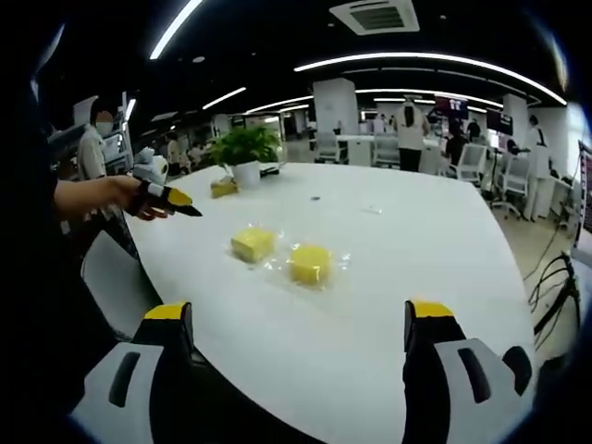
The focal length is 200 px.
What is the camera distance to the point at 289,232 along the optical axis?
52.5 centimetres

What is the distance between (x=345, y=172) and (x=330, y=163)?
2.596 metres

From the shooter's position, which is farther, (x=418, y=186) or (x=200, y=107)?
(x=200, y=107)

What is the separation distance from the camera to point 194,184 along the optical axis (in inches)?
50.96

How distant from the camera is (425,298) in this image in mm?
263

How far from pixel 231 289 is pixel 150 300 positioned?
204 mm

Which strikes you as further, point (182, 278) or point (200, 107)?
point (200, 107)

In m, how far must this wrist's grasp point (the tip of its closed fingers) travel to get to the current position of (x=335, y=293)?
0.212

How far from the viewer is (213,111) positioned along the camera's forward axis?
4.803 meters

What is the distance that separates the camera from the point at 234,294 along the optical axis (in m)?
0.339

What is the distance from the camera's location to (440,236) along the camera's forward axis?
1.336 feet

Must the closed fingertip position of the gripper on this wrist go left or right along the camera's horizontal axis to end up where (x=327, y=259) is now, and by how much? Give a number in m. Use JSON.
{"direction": "right", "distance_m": 0.044}

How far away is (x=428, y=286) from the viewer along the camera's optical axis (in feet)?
0.934

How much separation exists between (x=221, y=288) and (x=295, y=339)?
0.190 metres

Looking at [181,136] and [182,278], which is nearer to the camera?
[182,278]

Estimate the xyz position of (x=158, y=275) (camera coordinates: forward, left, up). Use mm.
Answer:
(397, 359, -145)

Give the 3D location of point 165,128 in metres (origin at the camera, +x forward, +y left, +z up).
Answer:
(4.381, 3.952, 2.710)

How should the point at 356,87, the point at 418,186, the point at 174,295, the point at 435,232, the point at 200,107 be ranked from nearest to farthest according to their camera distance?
the point at 174,295
the point at 435,232
the point at 418,186
the point at 200,107
the point at 356,87

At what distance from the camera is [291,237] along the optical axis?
19.88 inches

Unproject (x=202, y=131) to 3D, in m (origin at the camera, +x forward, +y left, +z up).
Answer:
(4.893, 2.833, 2.585)

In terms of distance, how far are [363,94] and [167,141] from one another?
20.986ft

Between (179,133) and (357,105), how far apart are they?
5637mm

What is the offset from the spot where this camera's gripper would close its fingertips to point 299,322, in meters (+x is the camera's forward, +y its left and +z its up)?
(0.146, 0.009, -0.105)

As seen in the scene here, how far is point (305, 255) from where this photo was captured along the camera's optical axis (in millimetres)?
369

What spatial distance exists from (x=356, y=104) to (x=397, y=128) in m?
3.863

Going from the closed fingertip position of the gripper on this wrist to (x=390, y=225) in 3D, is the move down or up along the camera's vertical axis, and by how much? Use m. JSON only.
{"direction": "up", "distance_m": 0.038}

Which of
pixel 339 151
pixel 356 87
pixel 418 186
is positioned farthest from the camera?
pixel 356 87
